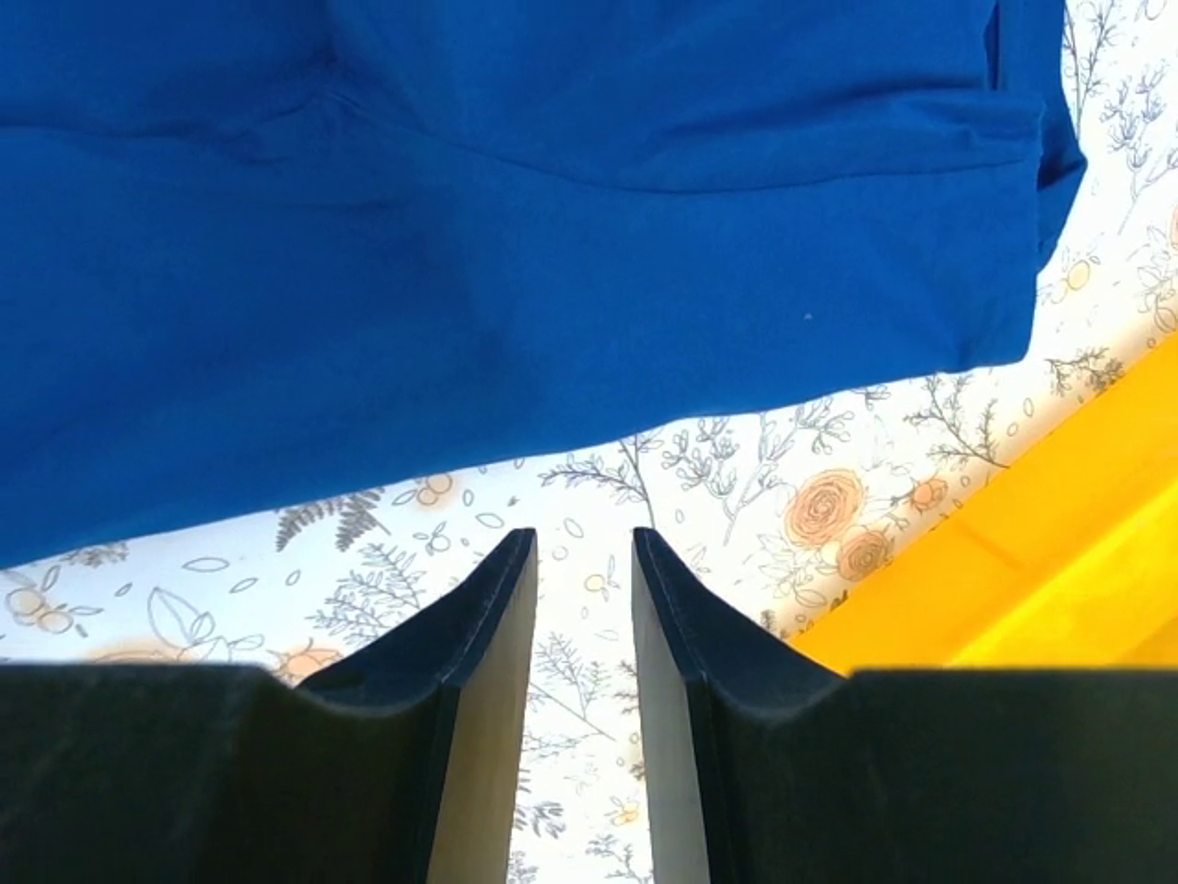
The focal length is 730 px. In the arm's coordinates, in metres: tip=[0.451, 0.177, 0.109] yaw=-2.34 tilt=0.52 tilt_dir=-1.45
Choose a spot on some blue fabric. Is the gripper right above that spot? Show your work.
Blue fabric: pixel (328, 247)
Spot straight below the gripper: (497, 403)
Gap right in the picture ≈ -0.040 m
Gap up in the picture ≈ 0.047 m
Picture right, in the arm's axes = (cos(yaw), sin(yaw)) = (cos(-2.34), sin(-2.34)) = (-0.696, -0.718)
Picture up, in the arm's axes = (-sin(yaw), cos(yaw)) = (0.718, -0.696)
Move = gap right × picture right + gap up × picture up = -0.040 × (-0.696, -0.718) + 0.047 × (0.718, -0.696) = (0.062, -0.004) m
Target = tip + move = (0.451, 0.177) + (0.062, -0.004) = (0.513, 0.173) m
Length of the move = √(0.062² + (-0.004)²) = 0.062 m
Lined up (within 0.02 m)? 0.062 ≥ 0.02, so no
